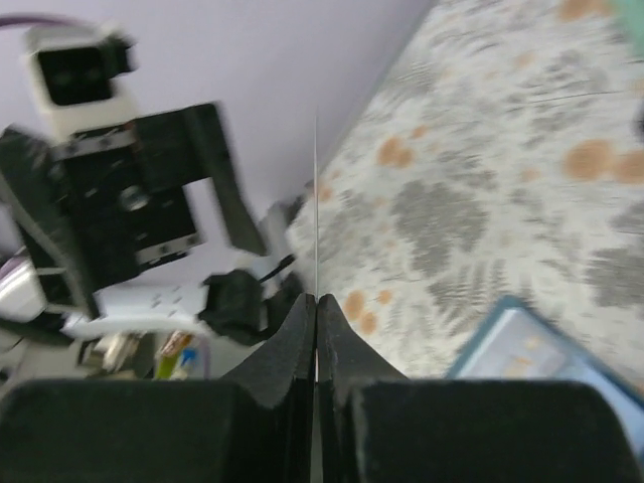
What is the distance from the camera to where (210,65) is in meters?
0.687

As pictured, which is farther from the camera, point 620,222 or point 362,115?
point 362,115

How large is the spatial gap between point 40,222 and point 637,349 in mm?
382

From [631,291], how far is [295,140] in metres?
0.602

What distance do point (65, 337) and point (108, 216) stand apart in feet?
1.250

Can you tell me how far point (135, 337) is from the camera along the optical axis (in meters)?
1.445

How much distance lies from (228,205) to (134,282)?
37.2 cm

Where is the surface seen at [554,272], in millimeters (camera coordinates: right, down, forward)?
(193, 25, 360)

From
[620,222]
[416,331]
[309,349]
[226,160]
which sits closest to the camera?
[309,349]

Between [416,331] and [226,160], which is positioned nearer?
[226,160]

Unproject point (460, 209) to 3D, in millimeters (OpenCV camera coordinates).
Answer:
(148, -34, 467)

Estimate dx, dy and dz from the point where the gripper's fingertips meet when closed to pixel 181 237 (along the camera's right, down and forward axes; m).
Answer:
(-0.097, -0.022, 0.156)

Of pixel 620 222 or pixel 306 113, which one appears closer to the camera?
pixel 620 222

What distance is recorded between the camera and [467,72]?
53.1 centimetres

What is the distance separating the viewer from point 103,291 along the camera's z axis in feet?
1.898

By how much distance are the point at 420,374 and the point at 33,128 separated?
2.160 ft

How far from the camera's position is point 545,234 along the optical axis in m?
0.378

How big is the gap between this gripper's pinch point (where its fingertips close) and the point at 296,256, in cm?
56.1

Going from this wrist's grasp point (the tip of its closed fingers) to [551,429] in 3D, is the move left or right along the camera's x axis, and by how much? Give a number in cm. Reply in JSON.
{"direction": "right", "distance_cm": 1.8}

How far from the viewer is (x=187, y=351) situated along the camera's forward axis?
95.1cm

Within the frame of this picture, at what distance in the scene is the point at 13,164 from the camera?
9.39 inches

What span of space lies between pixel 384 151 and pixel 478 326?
1.000ft

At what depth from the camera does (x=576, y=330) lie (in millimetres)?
332

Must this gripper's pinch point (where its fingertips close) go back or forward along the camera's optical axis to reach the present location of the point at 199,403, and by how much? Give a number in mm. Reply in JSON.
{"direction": "back", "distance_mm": 117}

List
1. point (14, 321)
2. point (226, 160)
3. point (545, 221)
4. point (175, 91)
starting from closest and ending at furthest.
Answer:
point (226, 160)
point (545, 221)
point (14, 321)
point (175, 91)

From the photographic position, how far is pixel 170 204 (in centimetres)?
30.1

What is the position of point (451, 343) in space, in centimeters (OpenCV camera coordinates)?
(12.5, 9.9, 42.0)
